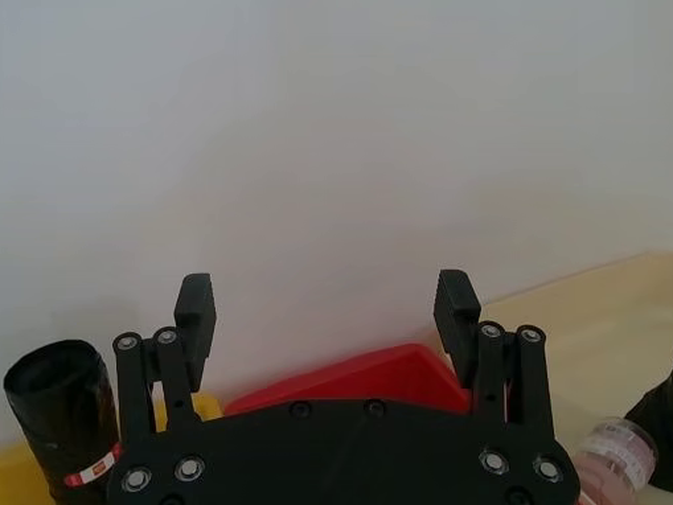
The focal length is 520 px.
Input: If I'm looking through this camera, how far away is pixel (36,381)? Report lengths in inches. Leave out the unit.
Output: 11.3
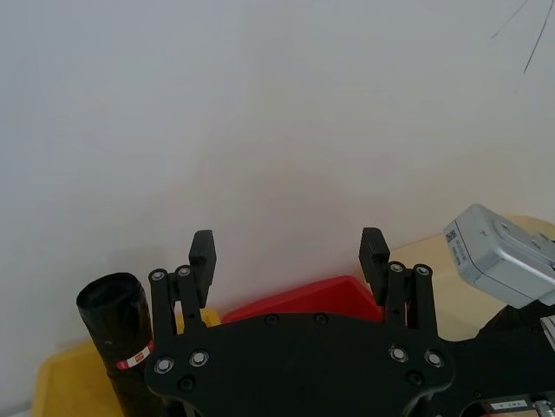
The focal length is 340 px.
Input: If I'm looking through this camera, how far away is pixel (71,400)? Report lengths in inches. Leave out the unit.
Output: 13.9
